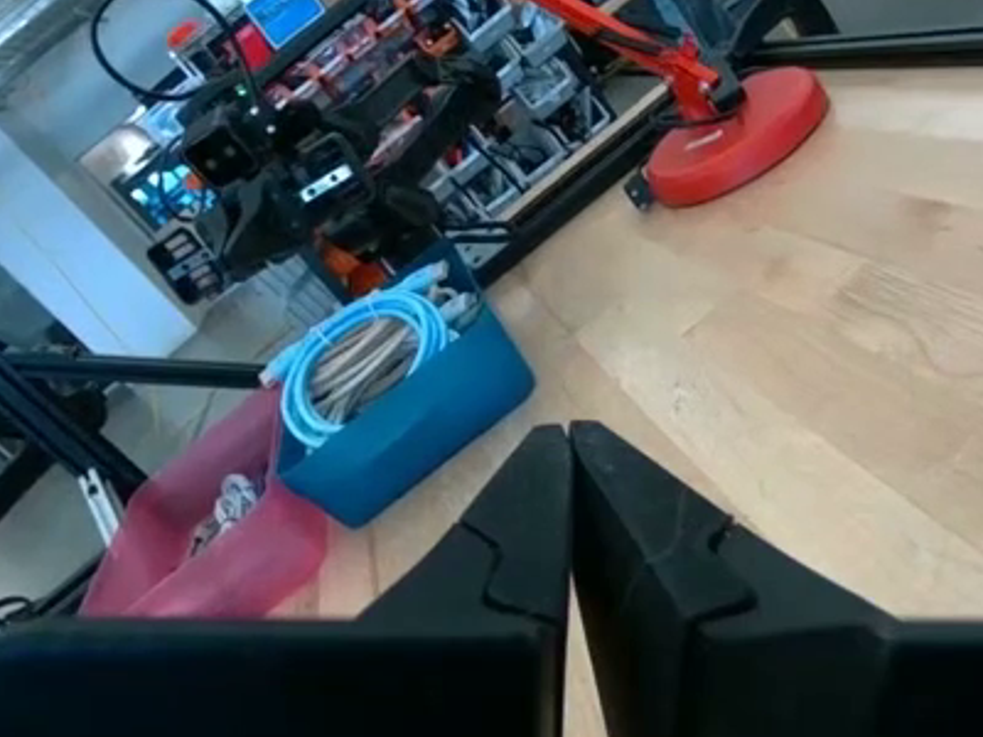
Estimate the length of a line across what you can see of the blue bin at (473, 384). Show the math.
Real size ≈ 17.4 cm
Edge pixels: (281, 478), (492, 314)
Apparent size = √((492 − 281)² + (478 − 314)²) = 267 px
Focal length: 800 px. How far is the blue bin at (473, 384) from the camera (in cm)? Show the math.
Distance from the camera = focal length × real size / apparent size = 800 × 17.4 / 267 = 52.1 cm
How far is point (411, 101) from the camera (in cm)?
79.5
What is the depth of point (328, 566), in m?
0.535
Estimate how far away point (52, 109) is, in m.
4.822
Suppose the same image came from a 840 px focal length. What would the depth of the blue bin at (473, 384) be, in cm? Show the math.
Distance from the camera = focal length × real size / apparent size = 840 × 17.4 / 267 = 54.7 cm
